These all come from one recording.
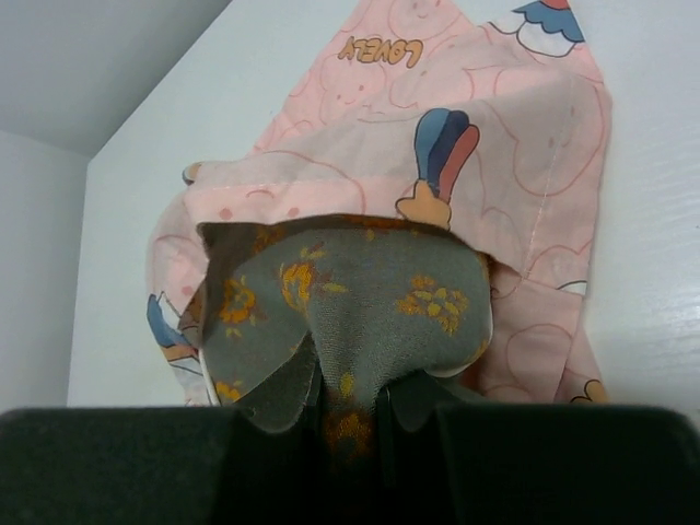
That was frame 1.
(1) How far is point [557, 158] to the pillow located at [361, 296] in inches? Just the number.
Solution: 5.4
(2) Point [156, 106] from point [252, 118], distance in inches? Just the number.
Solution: 10.2
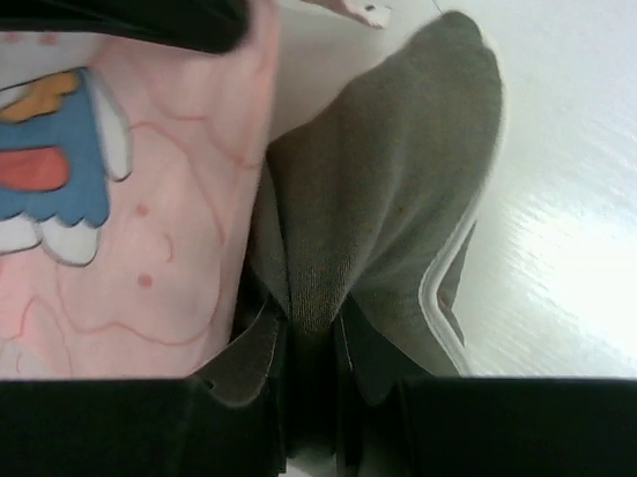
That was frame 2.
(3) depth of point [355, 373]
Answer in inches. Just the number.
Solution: 3.2
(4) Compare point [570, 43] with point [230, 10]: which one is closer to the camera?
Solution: point [230, 10]
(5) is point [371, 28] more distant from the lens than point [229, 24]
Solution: Yes.
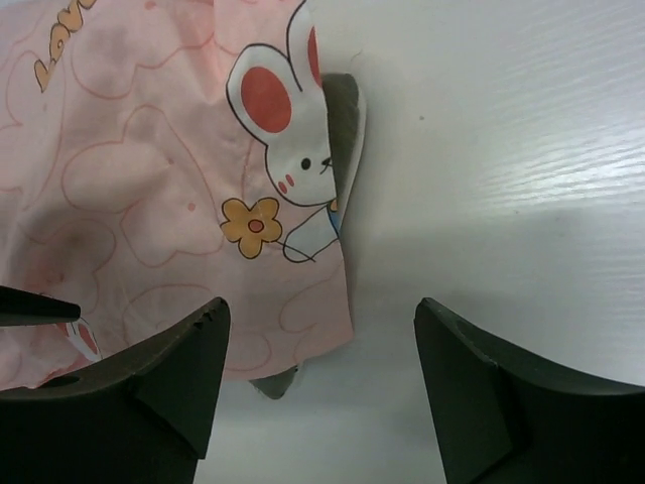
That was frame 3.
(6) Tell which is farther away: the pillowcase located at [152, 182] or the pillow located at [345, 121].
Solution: pillow
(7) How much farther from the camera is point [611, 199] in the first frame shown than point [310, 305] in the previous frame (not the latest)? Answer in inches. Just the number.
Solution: 3.3
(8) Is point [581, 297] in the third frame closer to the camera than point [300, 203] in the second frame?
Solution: No.
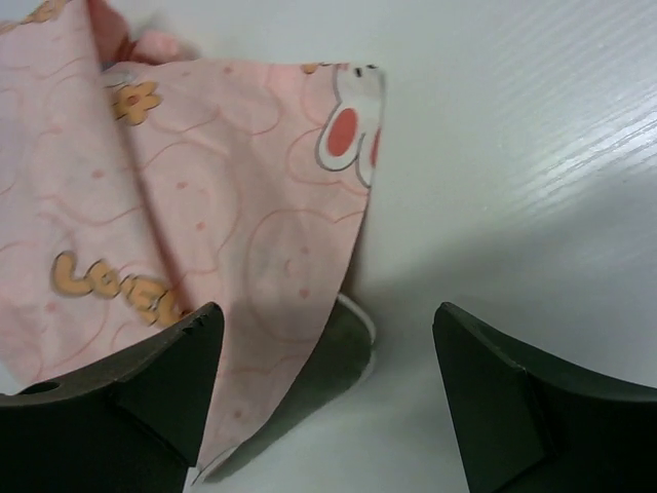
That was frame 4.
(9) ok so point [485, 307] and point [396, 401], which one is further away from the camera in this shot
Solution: point [396, 401]
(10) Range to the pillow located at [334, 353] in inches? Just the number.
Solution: 7.7
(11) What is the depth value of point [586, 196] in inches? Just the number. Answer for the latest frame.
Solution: 5.6
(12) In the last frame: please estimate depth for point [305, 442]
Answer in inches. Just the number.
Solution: 9.0
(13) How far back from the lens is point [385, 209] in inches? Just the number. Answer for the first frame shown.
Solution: 5.2
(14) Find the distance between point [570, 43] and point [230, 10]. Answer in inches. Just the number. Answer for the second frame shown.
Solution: 7.5
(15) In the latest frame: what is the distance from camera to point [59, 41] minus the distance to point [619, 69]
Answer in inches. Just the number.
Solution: 2.5
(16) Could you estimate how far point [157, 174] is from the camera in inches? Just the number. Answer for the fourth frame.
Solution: 7.0
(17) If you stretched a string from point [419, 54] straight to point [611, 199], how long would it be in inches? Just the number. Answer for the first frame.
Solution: 5.9
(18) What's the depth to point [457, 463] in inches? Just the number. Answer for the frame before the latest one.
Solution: 4.1
